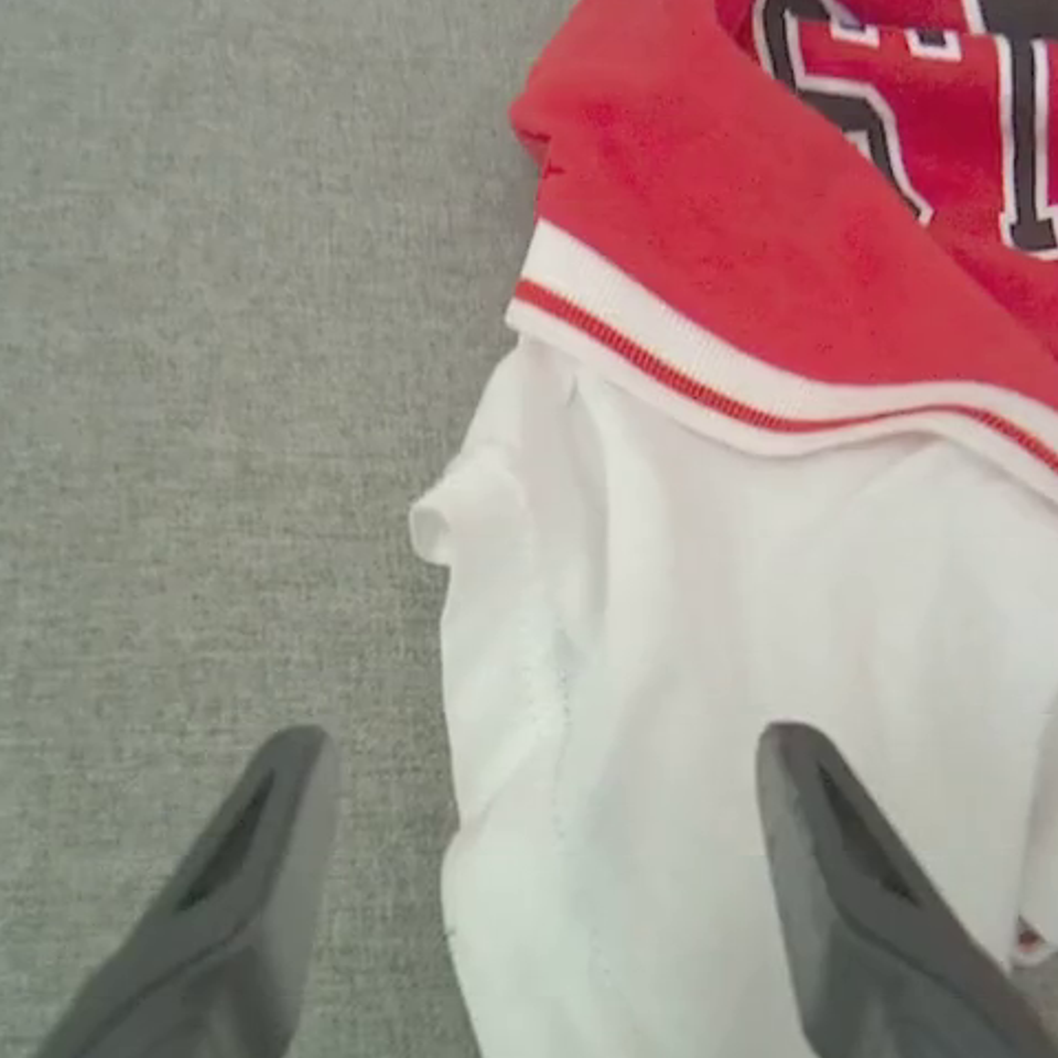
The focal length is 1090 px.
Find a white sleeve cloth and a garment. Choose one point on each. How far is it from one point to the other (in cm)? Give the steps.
White sleeve cloth: at (708, 589), depth ≈ 14.5 cm
Garment: at (1050, 181), depth ≈ 20.4 cm
Difference across the image ≈ 10.5 cm
Depth difference = 20.4 − 14.5 = 5.9 cm
Straight-line distance = √(difference across the image² + depth difference²) = √(10.5² + 5.9²) = 12.0 cm
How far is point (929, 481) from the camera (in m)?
0.140
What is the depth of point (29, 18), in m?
0.213
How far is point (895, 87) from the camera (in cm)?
20.3
